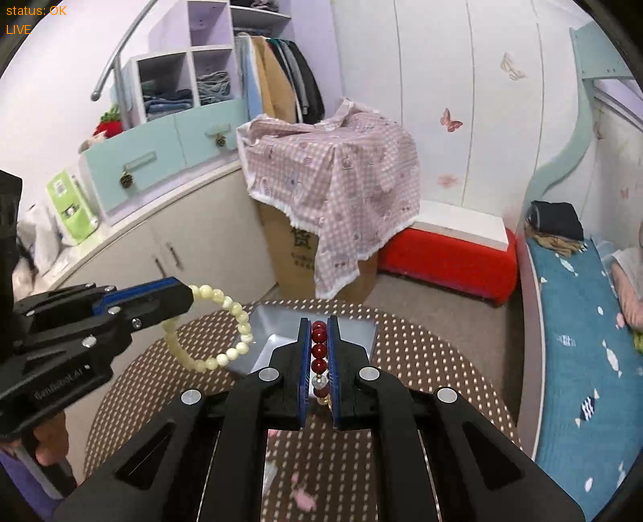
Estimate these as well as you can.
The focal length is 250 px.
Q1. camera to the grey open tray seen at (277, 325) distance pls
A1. 0.310 metres

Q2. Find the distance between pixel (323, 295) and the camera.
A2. 0.899 metres

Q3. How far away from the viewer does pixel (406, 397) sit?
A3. 0.065 metres

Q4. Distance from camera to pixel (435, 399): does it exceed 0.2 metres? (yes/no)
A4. No

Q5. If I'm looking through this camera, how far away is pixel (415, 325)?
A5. 0.317 metres

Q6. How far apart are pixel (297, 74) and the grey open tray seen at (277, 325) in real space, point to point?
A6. 1.319 metres

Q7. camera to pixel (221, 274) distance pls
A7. 1.043 metres

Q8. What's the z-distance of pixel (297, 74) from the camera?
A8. 1.026 metres

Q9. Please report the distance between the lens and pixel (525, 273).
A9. 0.870 metres

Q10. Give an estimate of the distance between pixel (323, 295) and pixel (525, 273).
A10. 0.962 metres

